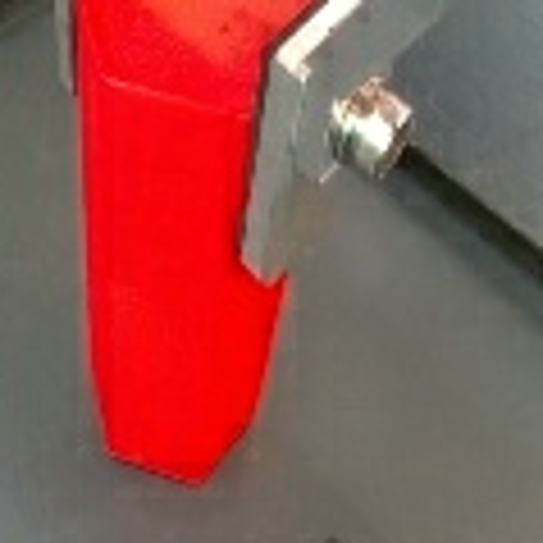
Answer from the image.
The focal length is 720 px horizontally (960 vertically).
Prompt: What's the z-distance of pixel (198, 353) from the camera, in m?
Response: About 0.16 m.

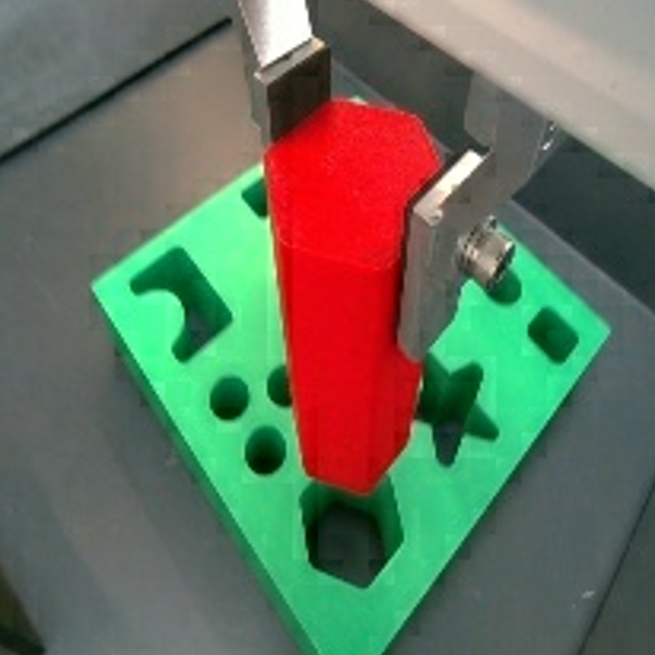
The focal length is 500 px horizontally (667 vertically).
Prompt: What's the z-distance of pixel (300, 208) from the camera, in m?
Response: About 0.13 m.

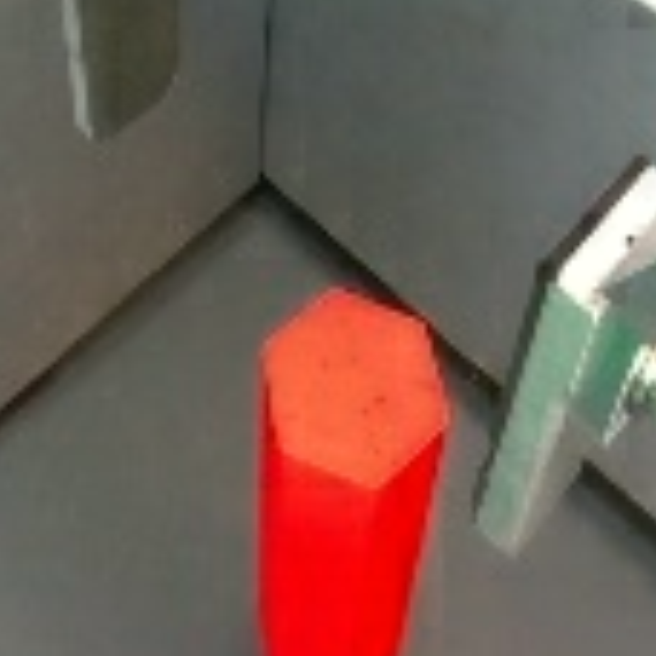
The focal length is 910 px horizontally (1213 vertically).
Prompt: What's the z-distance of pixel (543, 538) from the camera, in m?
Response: About 0.34 m.

